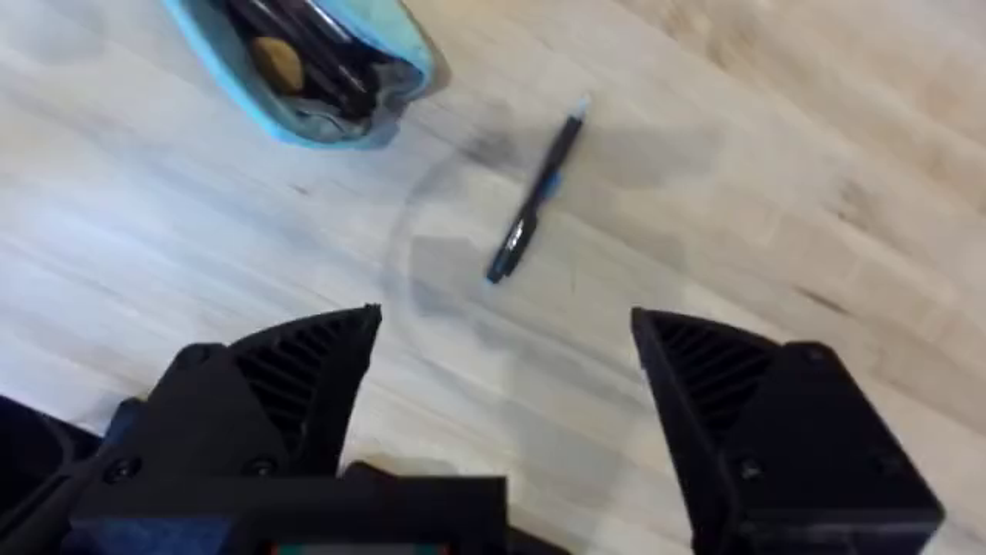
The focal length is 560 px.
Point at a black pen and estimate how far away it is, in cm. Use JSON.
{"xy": [549, 176], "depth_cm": 38.8}
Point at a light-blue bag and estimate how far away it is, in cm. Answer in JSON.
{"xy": [333, 136], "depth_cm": 31.8}
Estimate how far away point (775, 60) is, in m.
0.384
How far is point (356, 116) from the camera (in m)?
0.346
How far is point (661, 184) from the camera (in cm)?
39.9
